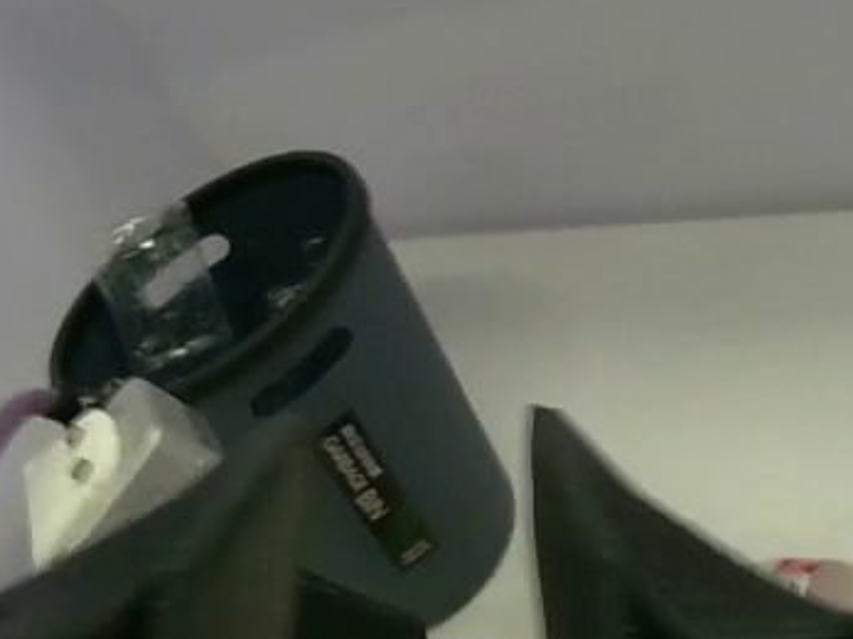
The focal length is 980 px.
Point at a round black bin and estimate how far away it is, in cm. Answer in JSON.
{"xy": [333, 345], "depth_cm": 46.7}
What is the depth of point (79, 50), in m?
0.883
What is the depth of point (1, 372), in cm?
82.4
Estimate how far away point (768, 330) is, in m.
0.647
